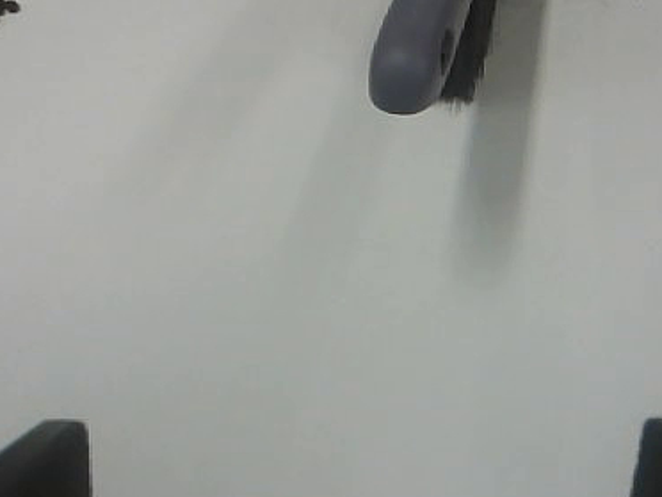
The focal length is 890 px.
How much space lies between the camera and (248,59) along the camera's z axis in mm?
516

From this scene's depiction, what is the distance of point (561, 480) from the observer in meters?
0.35

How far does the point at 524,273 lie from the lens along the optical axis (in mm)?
411

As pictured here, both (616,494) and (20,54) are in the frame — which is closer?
(616,494)

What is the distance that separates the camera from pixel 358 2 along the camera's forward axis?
54.6 cm

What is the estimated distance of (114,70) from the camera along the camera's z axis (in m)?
0.52

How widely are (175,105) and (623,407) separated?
282mm

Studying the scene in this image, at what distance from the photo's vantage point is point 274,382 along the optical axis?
1.256ft

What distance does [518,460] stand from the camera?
1.164 ft

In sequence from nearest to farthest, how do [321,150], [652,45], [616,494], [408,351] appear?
[616,494], [408,351], [321,150], [652,45]

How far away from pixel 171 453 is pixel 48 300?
10.2cm

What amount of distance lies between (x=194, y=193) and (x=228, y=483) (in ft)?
0.52

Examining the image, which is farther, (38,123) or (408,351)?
(38,123)

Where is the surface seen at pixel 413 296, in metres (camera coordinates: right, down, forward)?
(0.038, 0.022, 0.407)

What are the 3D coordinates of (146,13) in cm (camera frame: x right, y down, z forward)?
(-11.1, -14.2, 54.6)

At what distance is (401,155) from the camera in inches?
18.21

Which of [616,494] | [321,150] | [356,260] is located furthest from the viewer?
[321,150]

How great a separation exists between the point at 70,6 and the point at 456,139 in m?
0.26

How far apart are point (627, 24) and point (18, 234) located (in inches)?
14.08

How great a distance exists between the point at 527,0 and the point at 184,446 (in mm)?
339

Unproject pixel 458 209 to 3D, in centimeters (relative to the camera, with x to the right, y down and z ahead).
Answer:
(6.3, -1.9, 43.7)

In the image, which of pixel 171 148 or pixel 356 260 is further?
pixel 171 148

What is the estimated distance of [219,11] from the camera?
54.5 centimetres
